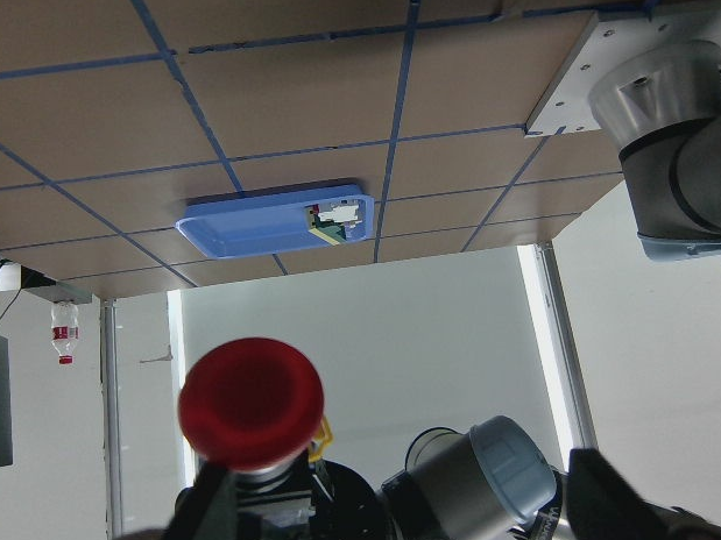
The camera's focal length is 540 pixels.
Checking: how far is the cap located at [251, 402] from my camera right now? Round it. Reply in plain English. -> The cap located at [251, 402] appears at a camera distance of 15 centimetres.
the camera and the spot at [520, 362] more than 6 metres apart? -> no
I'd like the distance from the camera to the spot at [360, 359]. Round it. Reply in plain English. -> The camera is separated from the spot at [360, 359] by 258 centimetres.
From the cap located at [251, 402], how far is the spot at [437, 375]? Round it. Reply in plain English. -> Taking depth into account, the cap located at [251, 402] and the spot at [437, 375] are 250 centimetres apart.
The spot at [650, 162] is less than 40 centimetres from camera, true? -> no
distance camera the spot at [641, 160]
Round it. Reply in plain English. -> The camera is separated from the spot at [641, 160] by 63 centimetres.
